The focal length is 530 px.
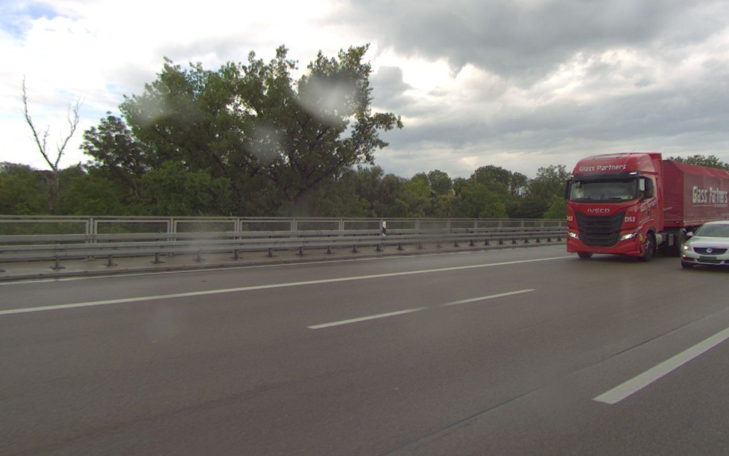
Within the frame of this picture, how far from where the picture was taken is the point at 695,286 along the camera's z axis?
12118mm

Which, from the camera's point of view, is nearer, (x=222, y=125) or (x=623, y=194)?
(x=623, y=194)

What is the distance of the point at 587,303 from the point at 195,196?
23.0 meters

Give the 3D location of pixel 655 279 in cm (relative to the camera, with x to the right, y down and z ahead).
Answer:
(690, 118, 1323)

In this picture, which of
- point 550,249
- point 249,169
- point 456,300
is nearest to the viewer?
point 456,300

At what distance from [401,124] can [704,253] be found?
21.6 meters

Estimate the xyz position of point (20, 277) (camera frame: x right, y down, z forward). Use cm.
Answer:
(-800, 111, 1177)

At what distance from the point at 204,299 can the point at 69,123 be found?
3858 centimetres

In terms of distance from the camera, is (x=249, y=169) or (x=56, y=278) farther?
(x=249, y=169)

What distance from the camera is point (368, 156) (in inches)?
1395

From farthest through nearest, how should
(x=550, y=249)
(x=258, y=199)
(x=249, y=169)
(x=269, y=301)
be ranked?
(x=249, y=169) > (x=258, y=199) > (x=550, y=249) > (x=269, y=301)

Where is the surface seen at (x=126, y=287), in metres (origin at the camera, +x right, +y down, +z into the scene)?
(-4.90, 1.18, 10.63)

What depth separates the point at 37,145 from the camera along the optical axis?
38015 mm

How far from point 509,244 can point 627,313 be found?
19451mm

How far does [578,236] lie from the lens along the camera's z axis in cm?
2033

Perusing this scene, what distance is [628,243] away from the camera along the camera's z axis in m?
19.0

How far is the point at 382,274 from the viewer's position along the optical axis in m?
13.8

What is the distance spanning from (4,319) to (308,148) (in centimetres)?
2871

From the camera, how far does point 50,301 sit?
8.74 metres

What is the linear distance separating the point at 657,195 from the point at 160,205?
23.0 metres

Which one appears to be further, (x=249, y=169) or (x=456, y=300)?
(x=249, y=169)

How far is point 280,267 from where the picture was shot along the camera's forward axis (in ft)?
50.7

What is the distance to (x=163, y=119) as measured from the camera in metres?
34.5
